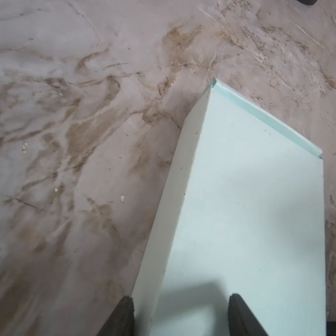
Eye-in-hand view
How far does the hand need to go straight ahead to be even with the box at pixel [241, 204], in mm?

Approximately 40 millimeters

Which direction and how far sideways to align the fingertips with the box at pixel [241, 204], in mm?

35 millimeters right

